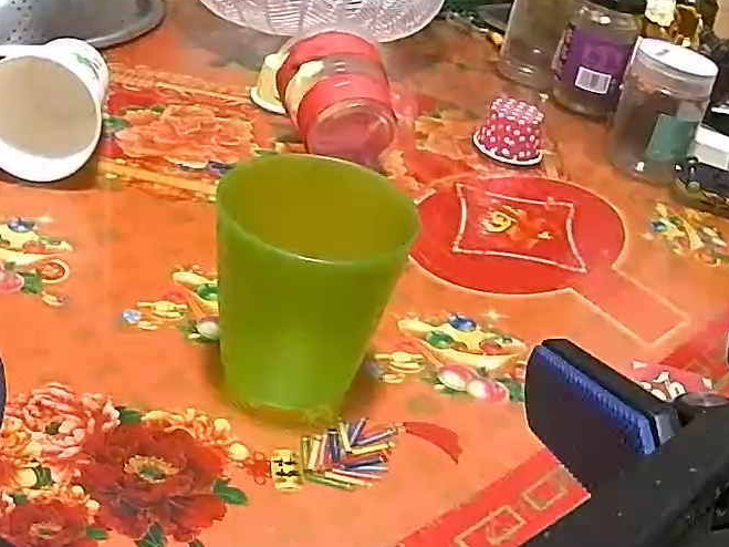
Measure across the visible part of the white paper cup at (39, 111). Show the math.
Actual size ≈ 7.5 cm
Endpoints: (39, 44), (39, 183)
Apparent size = 183 - 44 = 139 px
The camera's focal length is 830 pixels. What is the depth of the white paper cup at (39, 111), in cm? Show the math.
Distance from the camera = focal length × actual size / apparent size = 830 × 7.5 / 139 = 44.8 cm
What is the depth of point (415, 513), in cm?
27.6
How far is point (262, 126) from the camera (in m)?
0.53
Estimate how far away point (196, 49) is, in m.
0.64
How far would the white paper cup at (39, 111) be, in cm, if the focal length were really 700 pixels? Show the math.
Distance from the camera = focal length × actual size / apparent size = 700 × 7.5 / 139 = 37.8 cm
